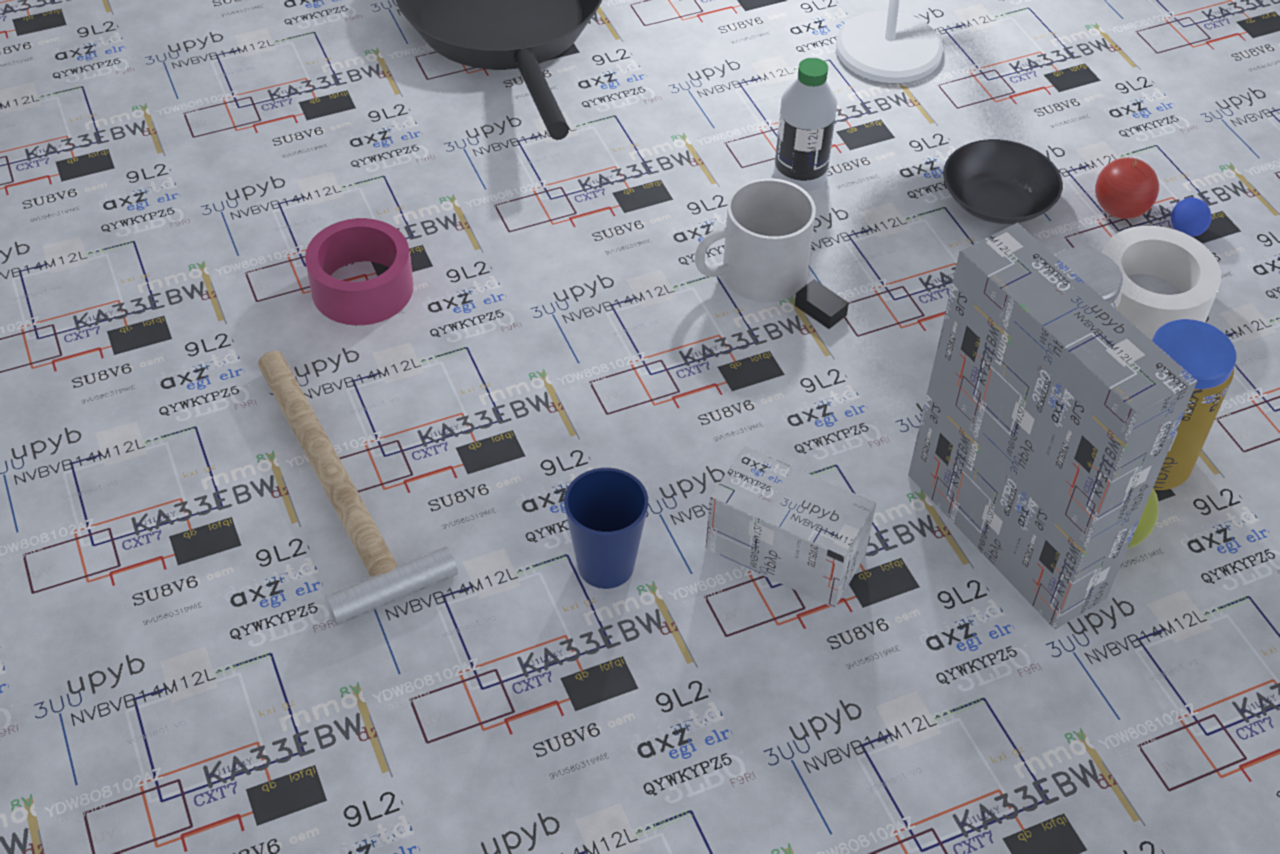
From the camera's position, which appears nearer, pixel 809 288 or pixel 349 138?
pixel 809 288

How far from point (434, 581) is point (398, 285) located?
33.4 cm

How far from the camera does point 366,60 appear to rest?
1.88 m

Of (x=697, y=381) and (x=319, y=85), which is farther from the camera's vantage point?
(x=319, y=85)

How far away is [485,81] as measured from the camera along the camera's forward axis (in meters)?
1.86

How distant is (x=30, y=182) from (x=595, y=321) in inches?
24.41

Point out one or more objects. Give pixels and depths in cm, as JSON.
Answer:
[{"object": "block", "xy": [821, 304], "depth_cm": 162.8}]

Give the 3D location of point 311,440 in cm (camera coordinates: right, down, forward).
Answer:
(-29.4, 1.2, 149.9)

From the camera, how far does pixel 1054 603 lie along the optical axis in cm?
139.7

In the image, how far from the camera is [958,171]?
175.8cm

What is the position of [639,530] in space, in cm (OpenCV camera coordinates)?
(0.0, 8.5, 137.8)

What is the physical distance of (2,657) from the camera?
4.521 ft

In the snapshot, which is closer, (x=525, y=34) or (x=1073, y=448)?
(x=1073, y=448)

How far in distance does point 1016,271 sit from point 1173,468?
1.016 ft

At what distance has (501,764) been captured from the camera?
1.32 metres

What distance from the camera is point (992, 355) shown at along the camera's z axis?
1.32 meters

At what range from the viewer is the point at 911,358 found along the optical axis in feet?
5.28
